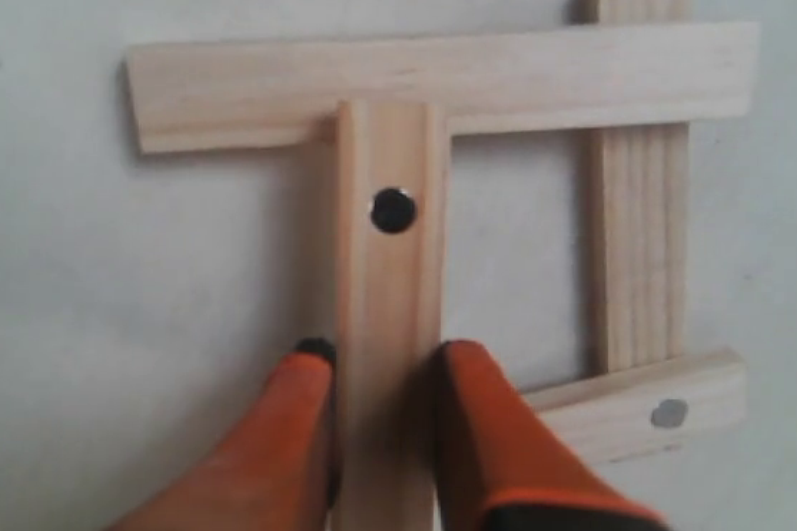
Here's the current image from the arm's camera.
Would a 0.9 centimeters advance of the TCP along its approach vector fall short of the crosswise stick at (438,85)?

yes

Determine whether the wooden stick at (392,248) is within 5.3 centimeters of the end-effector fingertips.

yes

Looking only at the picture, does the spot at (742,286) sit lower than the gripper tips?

no

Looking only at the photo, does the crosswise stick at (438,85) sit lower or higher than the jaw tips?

higher

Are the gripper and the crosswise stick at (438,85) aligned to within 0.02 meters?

no

